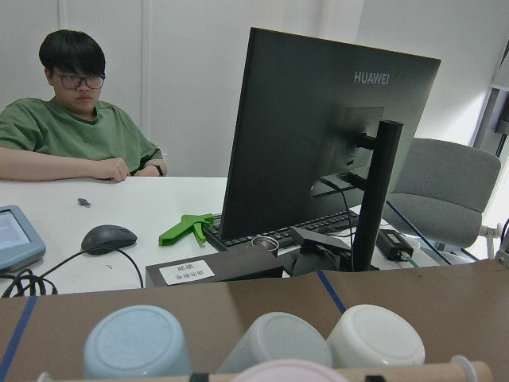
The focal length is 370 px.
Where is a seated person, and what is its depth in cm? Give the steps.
Pixel: (71, 135)
Opposite edges: (83, 32), (83, 177)
Span in the image = 177 − 32 = 145 px
Actual span ≈ 45.1 cm
Distance = focal length × actual span / span in the image = 370 × 45.1 / 145 = 115.1 cm
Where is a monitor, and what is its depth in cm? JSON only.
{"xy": [318, 135], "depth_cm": 60.5}
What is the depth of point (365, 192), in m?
0.663
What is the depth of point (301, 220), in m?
0.683
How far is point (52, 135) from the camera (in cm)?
114.3
